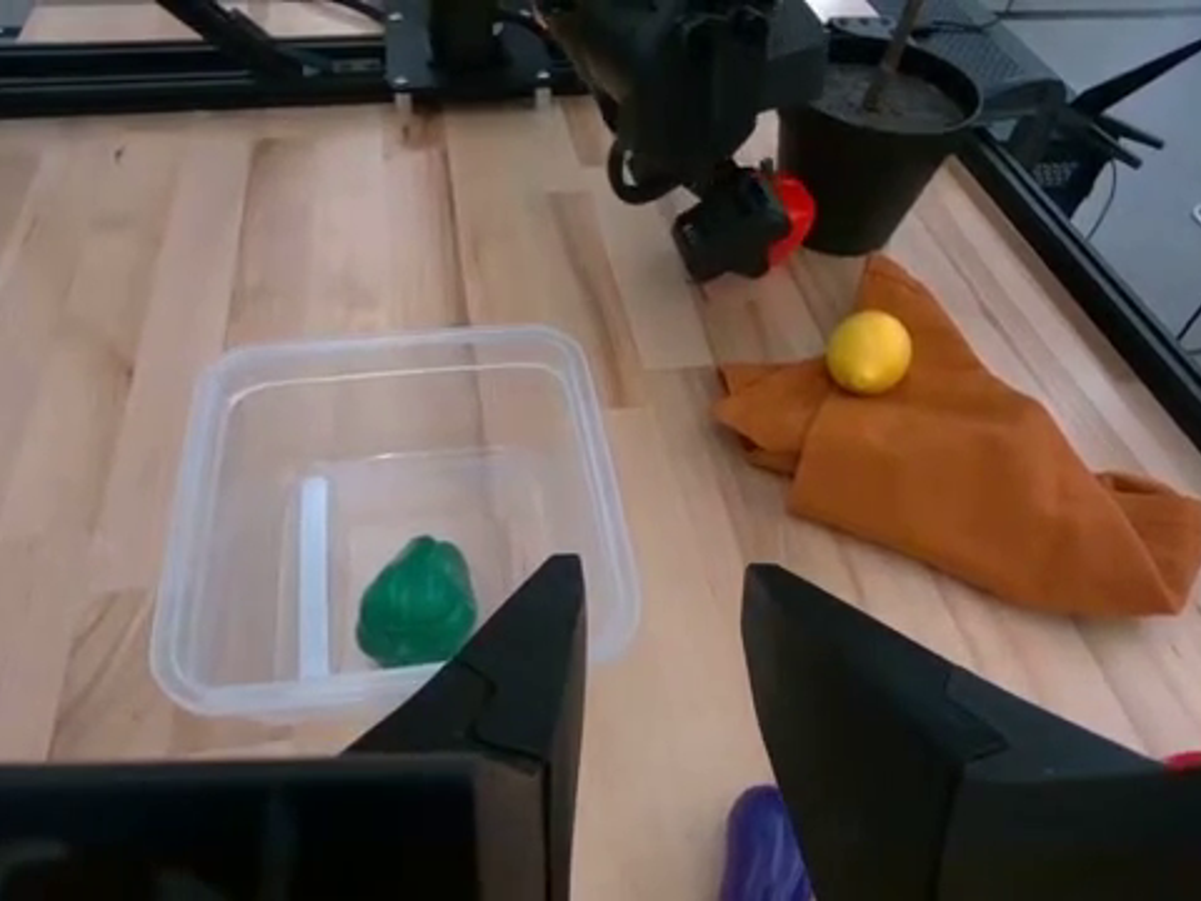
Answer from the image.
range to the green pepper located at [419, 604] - 30.8cm
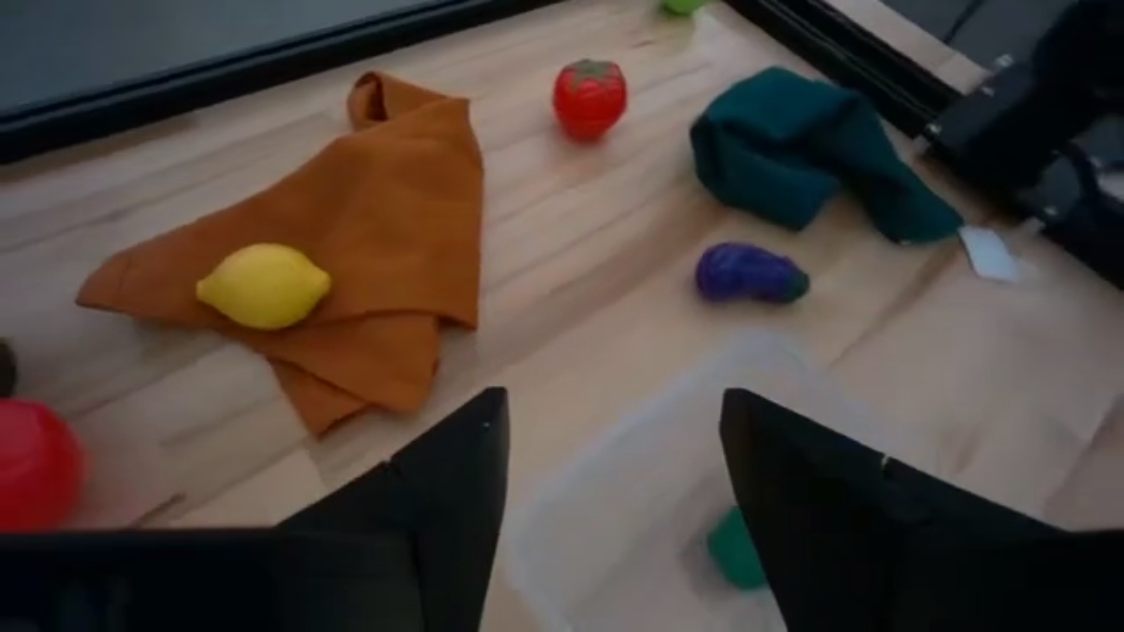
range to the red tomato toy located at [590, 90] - 39.2cm
